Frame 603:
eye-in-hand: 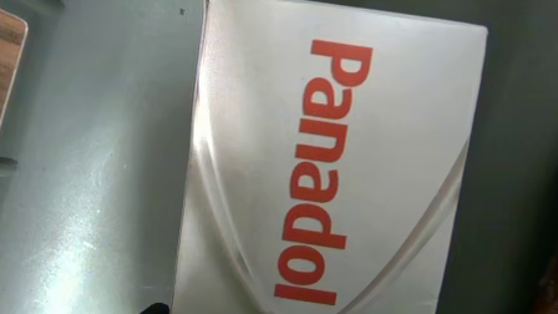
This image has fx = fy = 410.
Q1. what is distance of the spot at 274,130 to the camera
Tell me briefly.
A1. Approximately 7.0 centimetres.

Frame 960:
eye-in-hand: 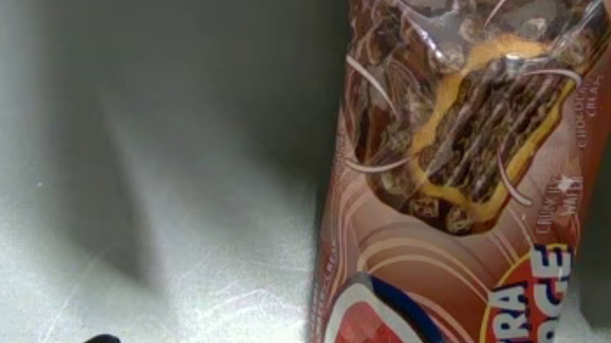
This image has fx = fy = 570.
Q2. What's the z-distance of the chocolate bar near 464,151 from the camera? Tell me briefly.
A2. Looks like 7.6 centimetres.

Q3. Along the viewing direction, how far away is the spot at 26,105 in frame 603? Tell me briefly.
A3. Around 9.0 centimetres.

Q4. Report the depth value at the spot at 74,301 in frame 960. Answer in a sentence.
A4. It's about 11.9 centimetres away.

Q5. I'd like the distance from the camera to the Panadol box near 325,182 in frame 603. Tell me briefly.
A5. Roughly 7.0 centimetres from the viewpoint.

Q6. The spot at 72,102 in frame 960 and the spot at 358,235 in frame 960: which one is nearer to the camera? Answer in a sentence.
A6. Pretty sure it's the spot at 358,235 in frame 960.

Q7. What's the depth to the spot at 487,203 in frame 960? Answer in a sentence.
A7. It's 7.7 centimetres away.

